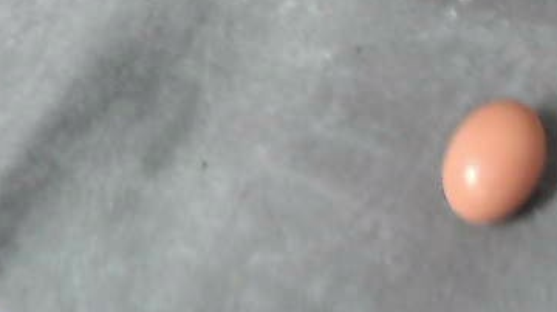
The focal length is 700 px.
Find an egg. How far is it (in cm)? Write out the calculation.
Position in the image: (495, 159)
Edges: (459, 215), (530, 108)
Span in the image = sqrt((530 - 459)^2 + (215 - 108)^2) = 128 px
Physical span ≈ 5.8 cm
Depth = focal length * physical span / span in the image = 700 * 5.8 / 128 = 31.7 cm
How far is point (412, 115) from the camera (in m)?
0.383
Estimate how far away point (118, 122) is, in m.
0.504
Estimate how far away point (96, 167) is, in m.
0.497
